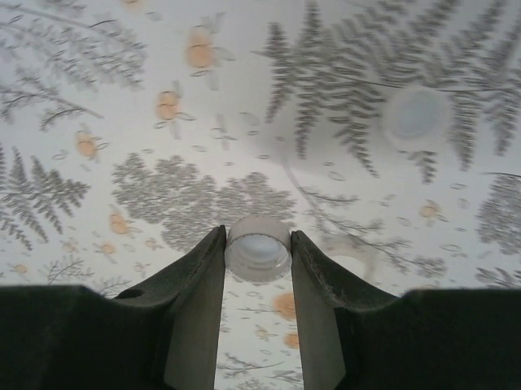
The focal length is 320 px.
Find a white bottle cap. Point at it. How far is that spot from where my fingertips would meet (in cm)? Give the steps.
Where the fingertips would meet: pixel (258, 234), depth: about 14.9 cm
White bottle cap: pixel (417, 117), depth: about 16.5 cm
Ahead = object depth - fingertip depth = 16.5 - 14.9 = 1.6 cm
Right of the fingertips: about 8.2 cm
Down from the fingertips: about -5.9 cm
Total distance = sqrt(ahead^2 + right^2 + down^2) = sqrt(1.6^2 + 8.2^2 + (-5.9)^2) = 10.2 cm
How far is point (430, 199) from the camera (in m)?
0.185
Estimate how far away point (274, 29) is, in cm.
15.4
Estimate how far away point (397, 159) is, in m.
0.177
